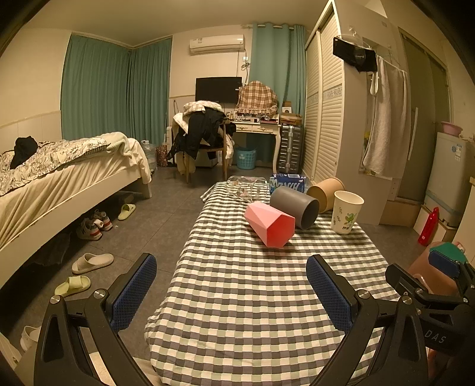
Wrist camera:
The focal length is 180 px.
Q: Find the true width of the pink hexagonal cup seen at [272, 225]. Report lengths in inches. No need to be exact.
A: 2 inches
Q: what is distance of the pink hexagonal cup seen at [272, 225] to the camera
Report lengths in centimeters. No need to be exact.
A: 29 centimeters
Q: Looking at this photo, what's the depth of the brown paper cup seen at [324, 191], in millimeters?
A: 399 millimeters
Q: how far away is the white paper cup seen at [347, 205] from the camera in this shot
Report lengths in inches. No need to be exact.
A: 12 inches
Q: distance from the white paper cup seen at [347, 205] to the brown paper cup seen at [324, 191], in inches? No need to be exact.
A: 4 inches
